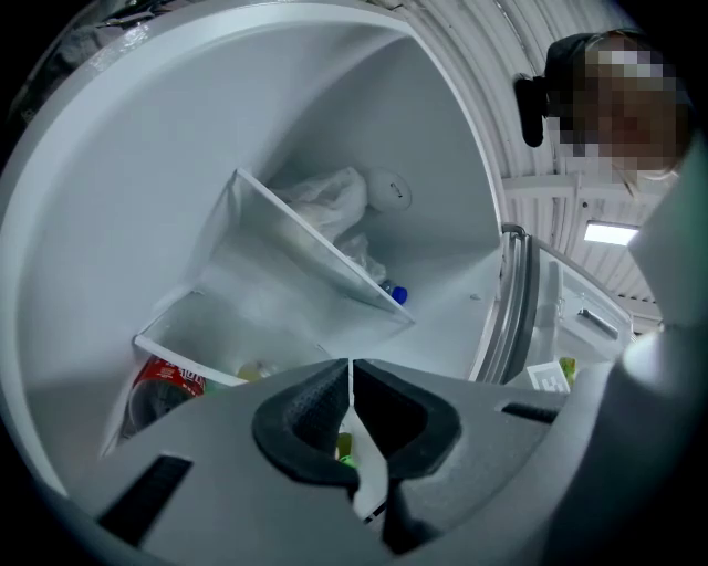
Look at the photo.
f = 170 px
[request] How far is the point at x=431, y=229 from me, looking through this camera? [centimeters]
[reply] Around 37.5 centimeters.
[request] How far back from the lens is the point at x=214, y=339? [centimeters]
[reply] Around 33.6 centimeters.
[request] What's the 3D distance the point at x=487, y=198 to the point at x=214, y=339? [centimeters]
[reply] The distance is about 67.2 centimeters.
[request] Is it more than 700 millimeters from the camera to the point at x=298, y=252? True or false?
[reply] False
